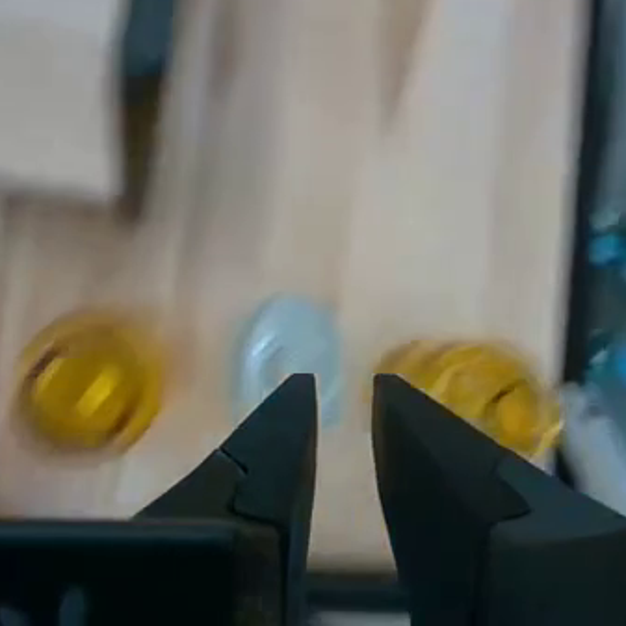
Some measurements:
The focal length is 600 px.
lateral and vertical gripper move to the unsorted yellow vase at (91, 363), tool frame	11.1 centimeters left / 7.7 centimeters down
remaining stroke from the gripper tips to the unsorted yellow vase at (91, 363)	17.1 centimeters
